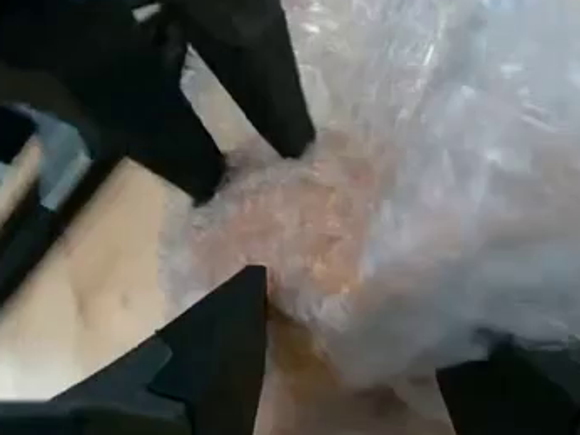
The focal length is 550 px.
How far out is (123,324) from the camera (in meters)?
0.30

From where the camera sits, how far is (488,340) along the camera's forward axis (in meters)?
0.08

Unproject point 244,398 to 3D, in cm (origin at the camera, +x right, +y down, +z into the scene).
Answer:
(-0.7, 2.7, 8.1)

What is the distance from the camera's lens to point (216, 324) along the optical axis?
79mm

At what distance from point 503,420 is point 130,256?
0.28m

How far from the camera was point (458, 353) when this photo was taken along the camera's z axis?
0.290ft

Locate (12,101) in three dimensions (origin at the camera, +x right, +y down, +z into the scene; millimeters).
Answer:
(-73, -31, 144)

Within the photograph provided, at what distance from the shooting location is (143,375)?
64 mm

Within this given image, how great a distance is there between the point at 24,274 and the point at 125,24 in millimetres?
317

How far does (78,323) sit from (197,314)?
0.29 meters

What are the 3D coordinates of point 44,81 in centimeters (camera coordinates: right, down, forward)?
(-6.3, -3.5, 14.1)

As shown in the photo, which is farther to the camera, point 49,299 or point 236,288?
point 49,299

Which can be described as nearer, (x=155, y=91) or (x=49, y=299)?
(x=155, y=91)

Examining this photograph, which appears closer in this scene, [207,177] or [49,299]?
[207,177]

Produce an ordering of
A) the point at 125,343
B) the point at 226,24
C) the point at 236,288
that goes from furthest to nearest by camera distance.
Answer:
the point at 125,343
the point at 226,24
the point at 236,288

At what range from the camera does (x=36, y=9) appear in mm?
145

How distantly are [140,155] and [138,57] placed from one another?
0.102 ft

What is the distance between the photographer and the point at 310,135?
0.493 feet

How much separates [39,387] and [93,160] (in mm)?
157

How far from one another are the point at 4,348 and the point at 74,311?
0.10 meters

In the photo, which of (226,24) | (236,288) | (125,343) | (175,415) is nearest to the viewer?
(175,415)

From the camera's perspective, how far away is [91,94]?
0.483 ft

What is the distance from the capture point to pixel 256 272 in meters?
0.10
